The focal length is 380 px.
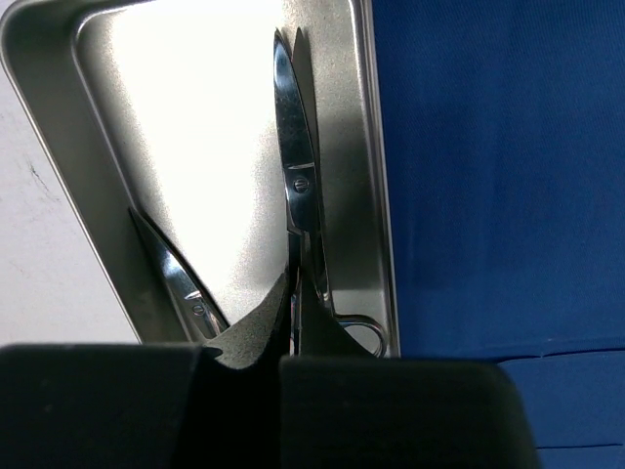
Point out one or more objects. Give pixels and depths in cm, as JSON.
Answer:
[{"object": "royal-blue cloth wrap", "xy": [488, 176], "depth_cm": 12.9}, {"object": "small rectangular steel tray", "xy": [146, 88], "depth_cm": 12.0}]

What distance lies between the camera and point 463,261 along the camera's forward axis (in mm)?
145

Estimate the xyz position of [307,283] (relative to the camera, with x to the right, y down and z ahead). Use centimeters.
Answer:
(-0.1, 1.6, 13.0)

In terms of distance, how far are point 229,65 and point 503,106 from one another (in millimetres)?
86

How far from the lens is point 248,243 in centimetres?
14.6

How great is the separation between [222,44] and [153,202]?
60mm

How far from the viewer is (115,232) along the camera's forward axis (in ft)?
0.429

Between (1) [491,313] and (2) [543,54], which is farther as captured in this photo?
(1) [491,313]

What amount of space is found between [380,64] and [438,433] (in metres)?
0.108

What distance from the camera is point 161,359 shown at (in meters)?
0.034

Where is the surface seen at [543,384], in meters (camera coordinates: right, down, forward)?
(0.106, 0.068, 0.173)

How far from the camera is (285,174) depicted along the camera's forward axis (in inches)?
5.01

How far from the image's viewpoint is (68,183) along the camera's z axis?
112 millimetres

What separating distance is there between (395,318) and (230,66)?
0.361 ft

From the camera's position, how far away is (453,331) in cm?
16.1

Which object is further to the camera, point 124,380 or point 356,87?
point 356,87

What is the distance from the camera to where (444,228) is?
13.9 cm
